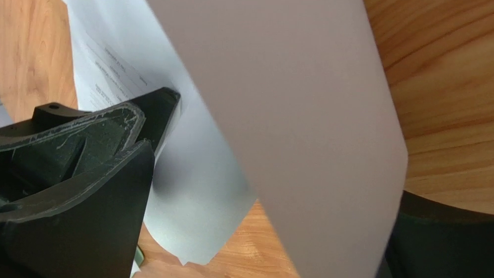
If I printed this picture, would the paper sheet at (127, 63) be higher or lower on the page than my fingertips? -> In the picture, the paper sheet at (127, 63) appears higher than the fingertips.
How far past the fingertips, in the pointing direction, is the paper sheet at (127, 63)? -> 9.8 cm or so.
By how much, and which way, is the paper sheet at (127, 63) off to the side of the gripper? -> It comes to 7.7 cm to the left.
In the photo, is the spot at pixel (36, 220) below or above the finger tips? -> The spot at pixel (36, 220) appears below the finger tips in the photo.
